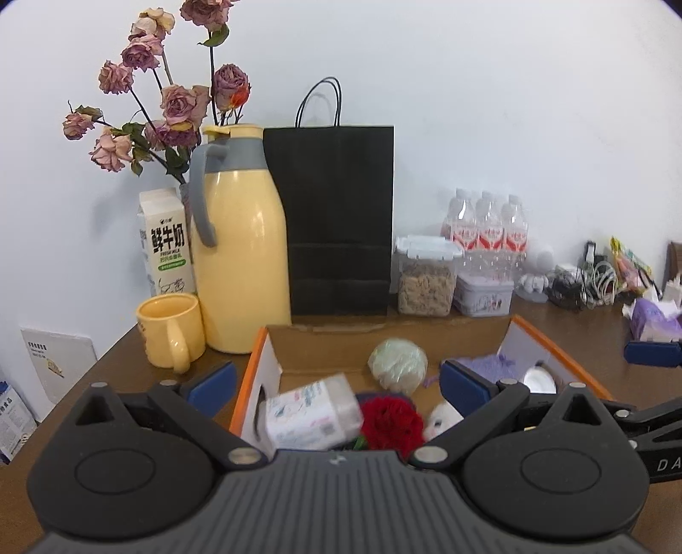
As far as I can tell, the point at [206, 275] is 39.5 cm from the camera.
Seen from the camera, the yellow flask @ [241, 256] lies at a depth of 38.9 cm.
The brown bench @ [119, 362] lies at roughly 37.6 cm from the camera.
Comparing the point at [504, 108] and the red flower @ [390, 420], the smaller distance from the camera belongs to the red flower @ [390, 420].
